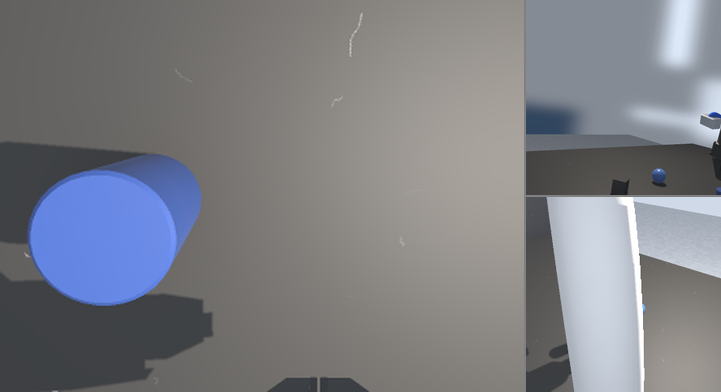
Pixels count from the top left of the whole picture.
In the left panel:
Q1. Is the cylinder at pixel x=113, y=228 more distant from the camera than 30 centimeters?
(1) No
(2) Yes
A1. (1)

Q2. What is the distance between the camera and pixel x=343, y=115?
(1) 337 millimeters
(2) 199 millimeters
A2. (2)

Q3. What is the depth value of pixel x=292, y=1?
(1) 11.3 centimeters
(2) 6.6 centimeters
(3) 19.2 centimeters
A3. (3)

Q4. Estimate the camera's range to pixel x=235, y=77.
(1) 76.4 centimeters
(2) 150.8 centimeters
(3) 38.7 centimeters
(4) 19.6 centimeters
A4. (4)

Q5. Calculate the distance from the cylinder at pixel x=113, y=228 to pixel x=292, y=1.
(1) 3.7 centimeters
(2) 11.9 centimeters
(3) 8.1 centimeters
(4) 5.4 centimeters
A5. (2)

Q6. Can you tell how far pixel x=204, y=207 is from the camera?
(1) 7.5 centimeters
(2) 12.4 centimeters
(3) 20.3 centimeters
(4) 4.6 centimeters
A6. (3)

